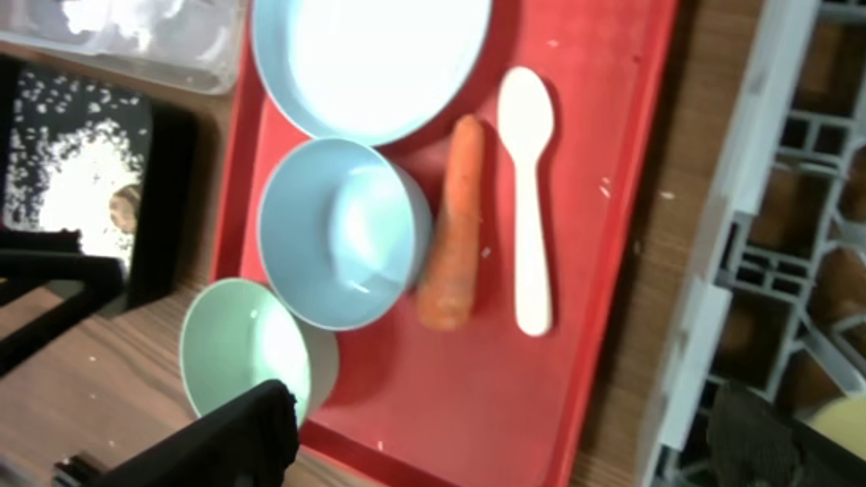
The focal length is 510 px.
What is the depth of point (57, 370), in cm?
49.7
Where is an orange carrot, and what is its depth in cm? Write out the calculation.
Location: (448, 283)
Edges: (439, 330), (480, 123)
Size in the image = √((480 − 439)² + (330 − 123)²) = 211 px
True size ≈ 12.8 cm
Depth = focal length × true size / size in the image = 510 × 12.8 / 211 = 30.9 cm
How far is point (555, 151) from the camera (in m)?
0.310
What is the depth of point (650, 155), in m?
0.293
